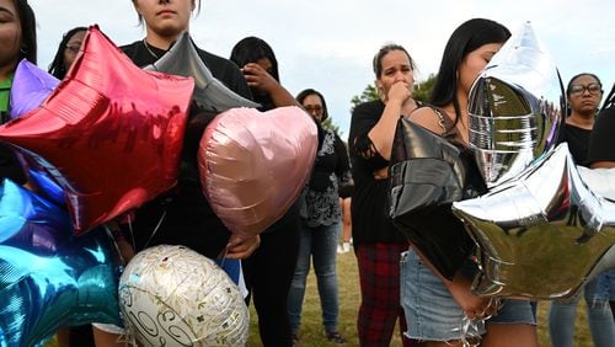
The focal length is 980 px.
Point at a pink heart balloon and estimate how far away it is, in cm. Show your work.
Pixel: (256, 164)
Edges: (222, 219), (293, 106)
Size in pixels = sqrt((293 - 222)^2 + (219 - 106)^2) = 133 px
Real size ≈ 35.8 cm
Distance = focal length * real size / size in pixels = 980 * 35.8 / 133 = 263.8 cm
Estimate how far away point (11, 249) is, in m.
2.48
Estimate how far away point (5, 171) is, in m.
3.10
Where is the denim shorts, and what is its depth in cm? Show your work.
Pixel: (443, 308)
Edges: (400, 292), (535, 324)
Size in pixels = sqrt((535 - 400)^2 + (324 - 292)^2) = 139 px
Real size ≈ 45.5 cm
Distance = focal length * real size / size in pixels = 980 * 45.5 / 139 = 320.8 cm
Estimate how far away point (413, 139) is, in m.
2.85
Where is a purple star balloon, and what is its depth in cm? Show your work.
Pixel: (30, 87)
Edges: (14, 118), (39, 69)
Size in pixels = sqrt((39 - 14)^2 + (118 - 69)^2) = 55 px
Real size ≈ 16.1 cm
Distance = focal length * real size / size in pixels = 980 * 16.1 / 55 = 286.9 cm
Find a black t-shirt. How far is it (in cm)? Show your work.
Pixel: (188, 193)
Edges: (181, 243), (198, 51)
Size in pixels = sqrt((198 - 181)^2 + (243 - 51)^2) = 193 px
Real size ≈ 57.9 cm
Distance = focal length * real size / size in pixels = 980 * 57.9 / 193 = 294.0 cm
